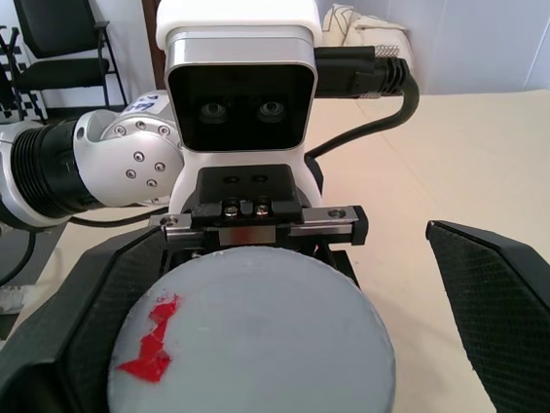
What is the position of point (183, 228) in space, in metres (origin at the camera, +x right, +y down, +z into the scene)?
(-0.030, 0.007, 0.126)

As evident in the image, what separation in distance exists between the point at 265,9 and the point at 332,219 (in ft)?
0.222

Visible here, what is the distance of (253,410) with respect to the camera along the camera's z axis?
0.061 metres

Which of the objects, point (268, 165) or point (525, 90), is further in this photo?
point (525, 90)

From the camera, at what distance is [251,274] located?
77 mm

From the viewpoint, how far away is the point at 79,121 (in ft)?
0.681

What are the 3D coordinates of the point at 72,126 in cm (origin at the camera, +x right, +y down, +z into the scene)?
(-11.1, -4.4, 20.8)

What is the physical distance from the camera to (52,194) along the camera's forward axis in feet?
0.696

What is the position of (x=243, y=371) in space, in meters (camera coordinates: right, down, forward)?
(-0.005, 0.027, 0.065)

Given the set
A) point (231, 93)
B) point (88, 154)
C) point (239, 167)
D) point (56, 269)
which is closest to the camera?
point (231, 93)

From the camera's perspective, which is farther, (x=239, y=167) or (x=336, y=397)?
(x=239, y=167)

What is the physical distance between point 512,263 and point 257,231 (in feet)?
0.242

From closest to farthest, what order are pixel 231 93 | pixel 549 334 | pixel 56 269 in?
1. pixel 549 334
2. pixel 231 93
3. pixel 56 269

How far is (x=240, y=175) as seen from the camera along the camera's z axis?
138 millimetres

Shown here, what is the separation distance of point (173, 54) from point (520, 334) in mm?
99

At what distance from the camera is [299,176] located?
149mm

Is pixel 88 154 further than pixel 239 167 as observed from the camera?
Yes

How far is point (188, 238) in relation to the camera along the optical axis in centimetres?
12.6

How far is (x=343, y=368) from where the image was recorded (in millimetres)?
67

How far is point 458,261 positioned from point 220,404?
2.42 inches

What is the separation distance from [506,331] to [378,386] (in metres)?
0.027

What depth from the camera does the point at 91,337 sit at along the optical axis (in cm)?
6.4
